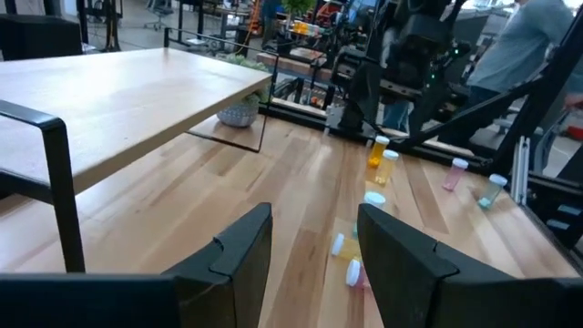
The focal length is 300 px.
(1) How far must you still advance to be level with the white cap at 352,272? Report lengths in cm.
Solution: 16.4 cm.
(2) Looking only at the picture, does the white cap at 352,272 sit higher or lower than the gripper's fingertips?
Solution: Lower.
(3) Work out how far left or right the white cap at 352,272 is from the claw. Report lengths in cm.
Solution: 5.4 cm to the right.
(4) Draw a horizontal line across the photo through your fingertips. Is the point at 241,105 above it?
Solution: Yes.
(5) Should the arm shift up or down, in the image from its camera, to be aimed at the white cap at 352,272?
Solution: Down.
